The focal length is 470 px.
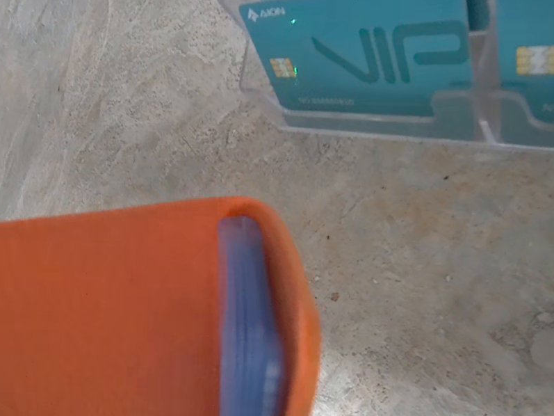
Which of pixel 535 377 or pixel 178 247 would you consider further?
pixel 535 377

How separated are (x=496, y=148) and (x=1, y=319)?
16.5 cm

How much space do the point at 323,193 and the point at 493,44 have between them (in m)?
0.09

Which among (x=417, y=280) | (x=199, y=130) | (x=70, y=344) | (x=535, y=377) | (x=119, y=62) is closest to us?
(x=70, y=344)

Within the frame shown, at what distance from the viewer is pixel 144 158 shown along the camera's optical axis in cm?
30.8

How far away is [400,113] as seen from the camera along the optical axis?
0.19 metres

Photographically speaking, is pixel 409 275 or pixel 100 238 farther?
pixel 409 275

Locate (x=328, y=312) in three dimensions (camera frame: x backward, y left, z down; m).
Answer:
(-0.204, -0.022, 0.044)

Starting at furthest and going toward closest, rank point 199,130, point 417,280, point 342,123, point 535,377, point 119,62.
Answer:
point 119,62 > point 199,130 > point 342,123 > point 417,280 > point 535,377

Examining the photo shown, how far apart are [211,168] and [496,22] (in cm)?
15.4

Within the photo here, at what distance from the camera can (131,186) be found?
31.3 centimetres

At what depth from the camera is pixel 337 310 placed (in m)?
0.20

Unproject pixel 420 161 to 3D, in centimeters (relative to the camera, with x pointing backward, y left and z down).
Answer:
(-19.4, -5.5, -1.5)

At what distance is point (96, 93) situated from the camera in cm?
35.9

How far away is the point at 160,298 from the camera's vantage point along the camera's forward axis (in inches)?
3.60

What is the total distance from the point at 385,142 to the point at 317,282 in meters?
0.06

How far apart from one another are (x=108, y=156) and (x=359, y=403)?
0.789 feet

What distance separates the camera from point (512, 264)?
16.6cm

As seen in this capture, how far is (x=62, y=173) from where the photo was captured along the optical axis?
14.71 inches

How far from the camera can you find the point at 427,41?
16.6 centimetres

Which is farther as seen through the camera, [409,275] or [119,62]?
[119,62]

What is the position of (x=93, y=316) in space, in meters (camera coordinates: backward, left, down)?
(-0.086, 0.036, 0.020)
